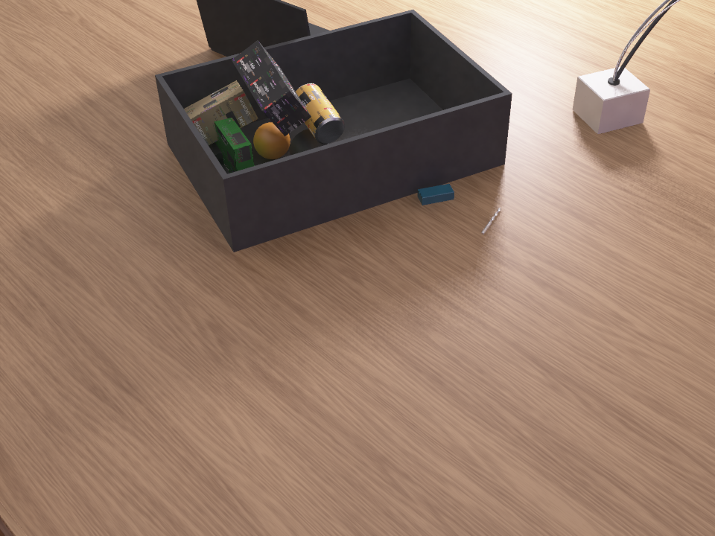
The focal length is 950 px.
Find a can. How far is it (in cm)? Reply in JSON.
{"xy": [320, 115], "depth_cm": 186.6}
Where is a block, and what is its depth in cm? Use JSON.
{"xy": [436, 194], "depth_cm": 185.9}
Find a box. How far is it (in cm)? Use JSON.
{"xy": [271, 88], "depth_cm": 181.9}
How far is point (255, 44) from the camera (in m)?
1.885
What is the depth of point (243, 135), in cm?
188.7
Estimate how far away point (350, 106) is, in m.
2.134
